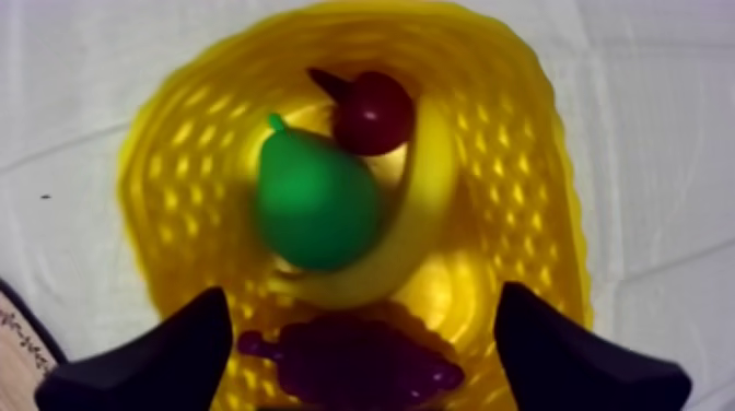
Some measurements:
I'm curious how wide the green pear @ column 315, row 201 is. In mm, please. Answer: Something like 66 millimetres.
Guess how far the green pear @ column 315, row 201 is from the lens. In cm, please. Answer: Its depth is about 20.1 centimetres.
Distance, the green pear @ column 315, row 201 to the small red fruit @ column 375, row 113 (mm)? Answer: Estimated: 54 millimetres.
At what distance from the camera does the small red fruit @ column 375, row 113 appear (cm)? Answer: The depth is 21.0 centimetres.
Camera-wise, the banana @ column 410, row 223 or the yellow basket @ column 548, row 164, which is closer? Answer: The yellow basket is the nearer one.
